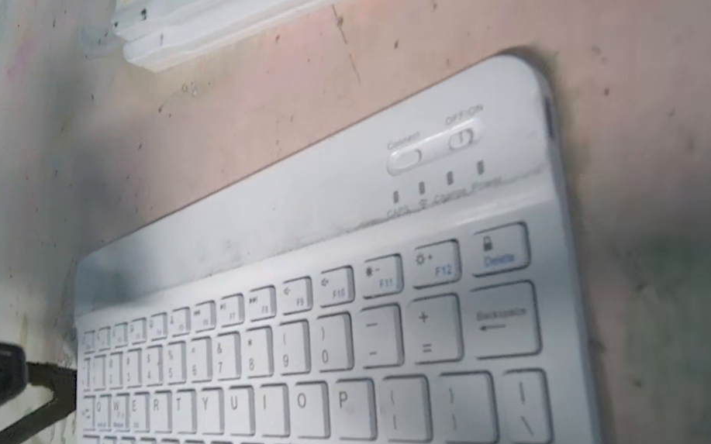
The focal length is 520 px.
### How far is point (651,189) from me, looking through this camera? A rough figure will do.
It's about 10cm away.

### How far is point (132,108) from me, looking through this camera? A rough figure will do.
It's about 26cm away.

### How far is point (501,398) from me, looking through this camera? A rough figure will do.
It's about 11cm away.

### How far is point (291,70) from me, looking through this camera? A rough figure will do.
It's about 18cm away.

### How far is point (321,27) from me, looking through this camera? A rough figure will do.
It's about 17cm away.

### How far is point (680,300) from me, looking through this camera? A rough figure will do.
It's about 9cm away.

